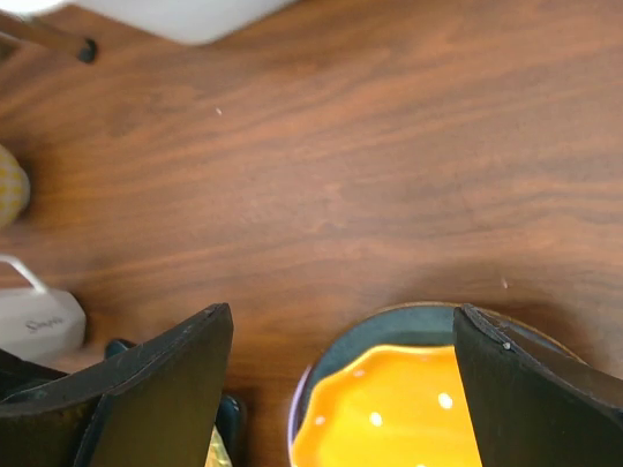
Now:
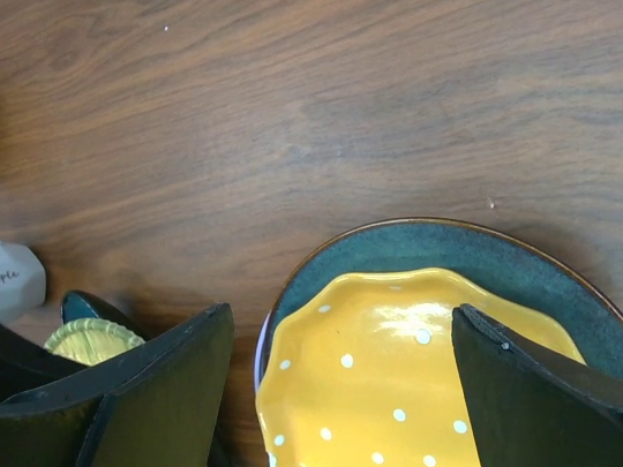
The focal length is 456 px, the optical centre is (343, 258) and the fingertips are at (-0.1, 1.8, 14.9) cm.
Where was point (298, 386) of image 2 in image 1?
[330, 440]
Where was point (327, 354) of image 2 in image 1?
[358, 413]
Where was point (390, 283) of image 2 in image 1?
[419, 355]
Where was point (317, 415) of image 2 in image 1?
out of view
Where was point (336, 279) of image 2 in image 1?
[371, 349]
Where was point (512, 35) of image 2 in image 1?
[525, 145]
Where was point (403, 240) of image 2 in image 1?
[431, 318]
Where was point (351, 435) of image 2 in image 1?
out of view
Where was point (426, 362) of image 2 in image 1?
[447, 424]
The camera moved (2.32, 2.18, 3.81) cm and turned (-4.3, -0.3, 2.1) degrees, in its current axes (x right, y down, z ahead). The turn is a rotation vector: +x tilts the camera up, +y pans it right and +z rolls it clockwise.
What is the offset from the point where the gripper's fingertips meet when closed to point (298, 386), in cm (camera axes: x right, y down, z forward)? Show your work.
Match in image 1: (330, 440)
Lens distortion: small
Corrected for the turn = (330, 440) rotated by (4.3, 0.3, -2.1) degrees = (339, 402)
Shift in x = 339 − 298 = 41 px
Pixels from centre = 339 − 343 = -4 px
Depth = (focal length × move right − pixels from centre × move ahead) ÷ shift = (456 × 2.32 − (-4) × 3.81) ÷ 41 = (1057.92 − (-15.24)) ÷ 41 = 1073.16 ÷ 41 = 26.2 cm
Right of the camera = (x − centre x) × depth ÷ focal length = (298 − 343) × 26.2 ÷ 456 = -2.6 cm
Down from the camera = (y − centre y) × depth ÷ focal length = (386 − 258) × 26.2 ÷ 456 = 7.4 cm
From the fingertips = (right, down, depth) − fingertips = (-2.6, 7.4, 26.2) − (-0.1, 1.8, 14.9) = (-2.5, 5.6, 11.3) cm
Between the fingers? no
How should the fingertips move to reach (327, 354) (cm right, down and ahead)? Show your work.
Match in image 1: (358, 413)
Lens distortion: small
Corrected for the turn = (358, 413) rotated by (4.3, 0.3, -2.1) degrees = (365, 375)
Shift in x = 365 − 327 = 38 px
Pixels from centre = 365 − 343 = 22 px
Depth = (focal length × move right − pixels from centre × move ahead) ÷ shift = (456 × 2.32 − 22 × 3.81) ÷ 38 = (1057.92 − 83.82) ÷ 38 = 974.1 ÷ 38 = 25.6 cm
Right of the camera = (x − centre x) × depth ÷ focal length = (327 − 343) × 25.6 ÷ 456 = -0.9 cm
Down from the camera = (y − centre y) × depth ÷ focal length = (354 − 258) × 25.6 ÷ 456 = 5.4 cm
From the fingertips = (right, down, depth) − fingertips = (-0.9, 5.4, 25.6) − (-0.1, 1.8, 14.9) = (-0.8, 3.6, 10.7) cm
Between the fingers? no
